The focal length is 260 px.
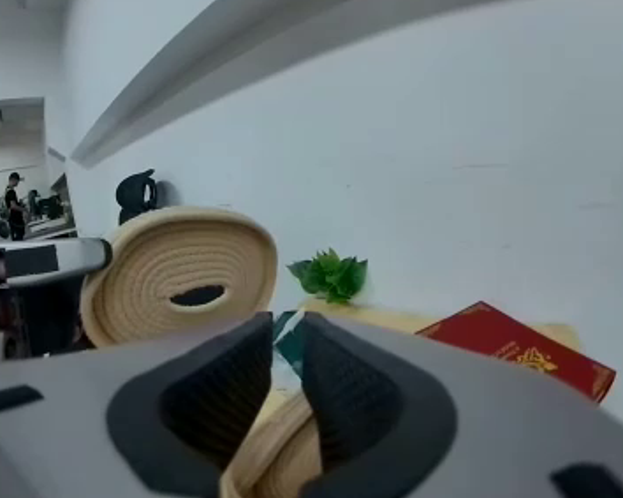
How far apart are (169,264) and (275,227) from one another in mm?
520

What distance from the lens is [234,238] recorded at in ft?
0.887

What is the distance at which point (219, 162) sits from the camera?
31.34 inches

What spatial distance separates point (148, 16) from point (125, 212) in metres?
0.848

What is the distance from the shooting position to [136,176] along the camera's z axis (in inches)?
38.42

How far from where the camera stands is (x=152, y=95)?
2.967 ft

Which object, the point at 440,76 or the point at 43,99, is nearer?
the point at 440,76

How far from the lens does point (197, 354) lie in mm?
80

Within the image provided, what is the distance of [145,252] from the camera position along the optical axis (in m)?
0.213

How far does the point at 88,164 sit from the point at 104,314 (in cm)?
262.9

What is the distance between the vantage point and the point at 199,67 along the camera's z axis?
2.295 ft

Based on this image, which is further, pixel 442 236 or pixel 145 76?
pixel 145 76

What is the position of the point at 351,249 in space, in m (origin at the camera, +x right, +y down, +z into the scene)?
(0.093, 0.001, 0.631)

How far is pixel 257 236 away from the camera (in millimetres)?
287

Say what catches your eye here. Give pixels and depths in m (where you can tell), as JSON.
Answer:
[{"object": "raised lid", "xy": [183, 277], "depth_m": 0.247}, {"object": "box", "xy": [273, 456]}]

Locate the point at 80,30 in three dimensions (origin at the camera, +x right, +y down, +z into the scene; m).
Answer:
(-1.595, -1.399, 1.004)

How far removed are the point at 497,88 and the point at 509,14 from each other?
13.3 cm

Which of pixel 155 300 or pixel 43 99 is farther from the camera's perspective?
pixel 43 99
